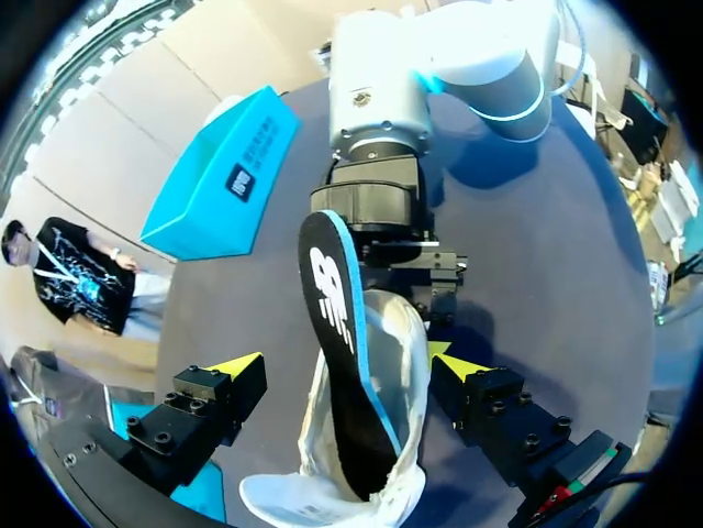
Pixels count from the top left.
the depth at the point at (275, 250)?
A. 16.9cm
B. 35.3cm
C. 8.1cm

B

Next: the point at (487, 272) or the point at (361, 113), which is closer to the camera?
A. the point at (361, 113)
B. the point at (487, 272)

A

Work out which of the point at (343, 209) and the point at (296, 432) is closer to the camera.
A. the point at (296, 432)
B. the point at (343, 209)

B

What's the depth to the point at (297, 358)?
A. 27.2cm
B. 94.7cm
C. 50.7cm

A

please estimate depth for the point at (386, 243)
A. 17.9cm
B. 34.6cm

A

